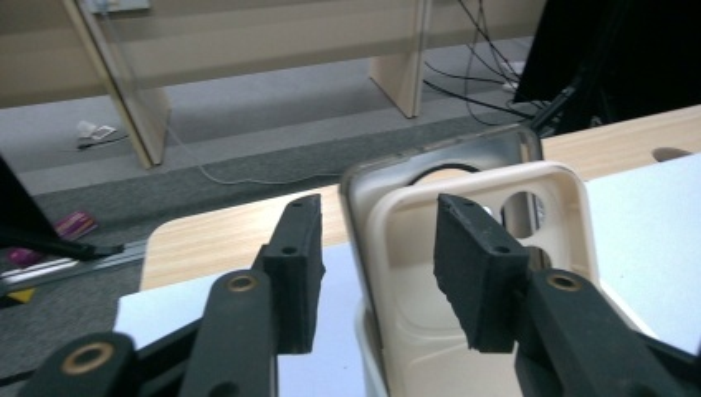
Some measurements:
Prompt: Could you estimate how far the cream phone case at x=415, y=286 is from the camera?
Response: 12.5 centimetres.

Prompt: What distance separates the spot at pixel x=384, y=128 from the camera?
Response: 172.1 centimetres.

Prompt: Which one is less deep in the scene, the spot at pixel x=452, y=53 or the spot at pixel x=58, y=123?
Response: The spot at pixel x=58, y=123.

Prompt: Depth to the spot at pixel x=376, y=194, please.
Response: 11.5 centimetres.

Prompt: Based on this photo, what's the distance between the cream phone case at x=415, y=286 and the spot at pixel x=600, y=23?
Response: 144.7 centimetres.

Prompt: Depth estimate for the spot at pixel x=399, y=306, please.
Response: 12.3 centimetres.

Prompt: How far is the spot at pixel x=376, y=194 from the spot at pixel x=452, y=53?
Response: 238.6 centimetres.

Prompt: What's the distance between the spot at pixel x=685, y=214 and the spot at pixel x=58, y=123?
Response: 243.4 centimetres.

